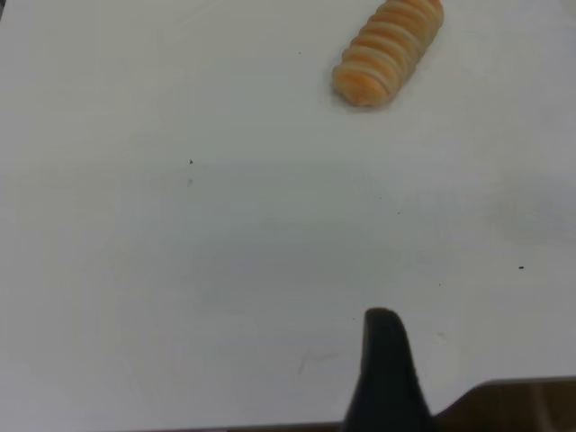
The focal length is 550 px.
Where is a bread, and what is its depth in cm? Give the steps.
Location: (381, 58)
Opposite edges: (362, 28), (415, 66)
Apparent span = √((415 − 362)² + (66 − 28)²) = 65 px
Real span ≈ 6.3 cm
Depth = focal length × real span / apparent span = 550 × 6.3 / 65 = 53.3 cm
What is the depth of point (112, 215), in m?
0.48
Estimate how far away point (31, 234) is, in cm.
47.2
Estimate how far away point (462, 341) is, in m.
0.42
